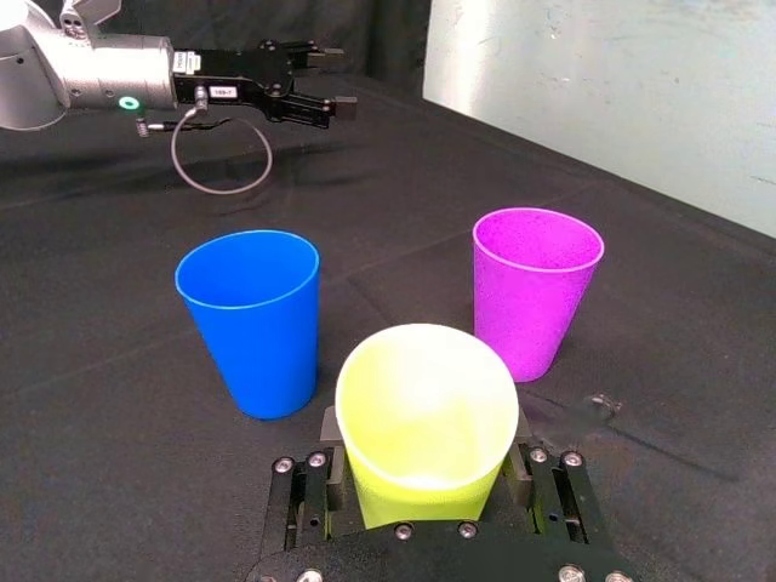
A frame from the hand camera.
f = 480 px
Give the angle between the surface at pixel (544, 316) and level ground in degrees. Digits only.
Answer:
82
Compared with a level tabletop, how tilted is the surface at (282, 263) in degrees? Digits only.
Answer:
83
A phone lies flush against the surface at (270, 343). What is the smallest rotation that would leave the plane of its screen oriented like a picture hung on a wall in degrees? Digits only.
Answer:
7
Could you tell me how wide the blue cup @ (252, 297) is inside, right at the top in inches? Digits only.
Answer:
2
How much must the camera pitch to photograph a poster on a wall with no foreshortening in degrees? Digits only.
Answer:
36
